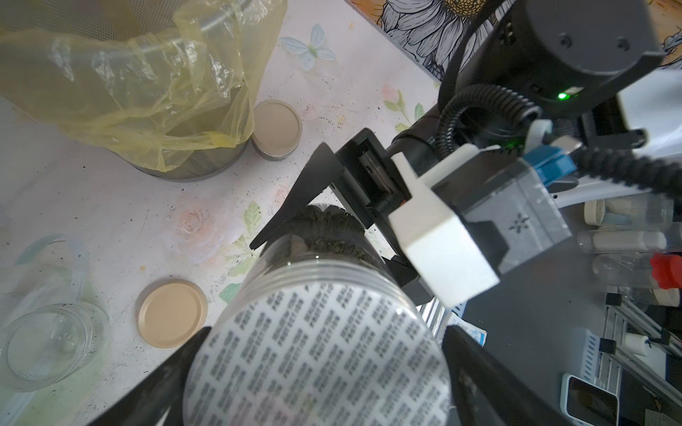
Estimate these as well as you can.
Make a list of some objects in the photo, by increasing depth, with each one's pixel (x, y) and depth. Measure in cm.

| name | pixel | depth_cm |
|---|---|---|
| yellow plastic bag | [152, 100] | 14.3 |
| beige jar lid | [174, 311] | 33.0 |
| beige jar lid | [277, 131] | 36.5 |
| smartphone | [584, 402] | 48.9 |

